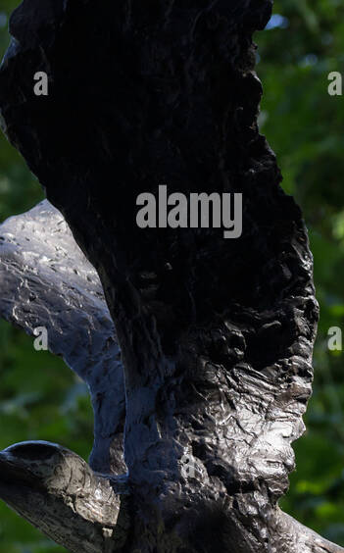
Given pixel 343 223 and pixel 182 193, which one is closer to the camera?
pixel 182 193

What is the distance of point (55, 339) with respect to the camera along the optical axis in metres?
3.02

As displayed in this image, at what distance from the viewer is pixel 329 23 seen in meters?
7.59

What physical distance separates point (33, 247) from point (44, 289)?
0.14 meters

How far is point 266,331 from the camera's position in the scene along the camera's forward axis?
2722 millimetres

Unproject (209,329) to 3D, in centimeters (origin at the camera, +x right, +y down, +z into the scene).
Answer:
(6, 9, 267)

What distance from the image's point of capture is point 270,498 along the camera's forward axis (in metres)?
2.61

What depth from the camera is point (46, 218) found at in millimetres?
3322

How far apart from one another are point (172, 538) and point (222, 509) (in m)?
0.09

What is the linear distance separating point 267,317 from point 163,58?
18.7 inches

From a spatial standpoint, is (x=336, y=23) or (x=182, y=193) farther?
(x=336, y=23)

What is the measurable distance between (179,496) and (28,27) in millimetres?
772

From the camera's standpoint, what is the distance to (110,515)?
2.57m

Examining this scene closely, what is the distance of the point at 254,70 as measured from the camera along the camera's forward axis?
2562 millimetres

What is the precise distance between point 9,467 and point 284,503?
3.92 m

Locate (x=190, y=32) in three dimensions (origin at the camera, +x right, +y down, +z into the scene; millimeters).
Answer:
(29, -379, 2519)

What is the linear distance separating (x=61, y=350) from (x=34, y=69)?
66cm

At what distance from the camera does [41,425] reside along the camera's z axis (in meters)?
6.83

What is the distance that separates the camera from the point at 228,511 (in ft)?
8.37

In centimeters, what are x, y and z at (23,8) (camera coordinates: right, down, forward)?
(-24, -42, 255)

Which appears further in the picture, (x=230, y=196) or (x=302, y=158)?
(x=302, y=158)
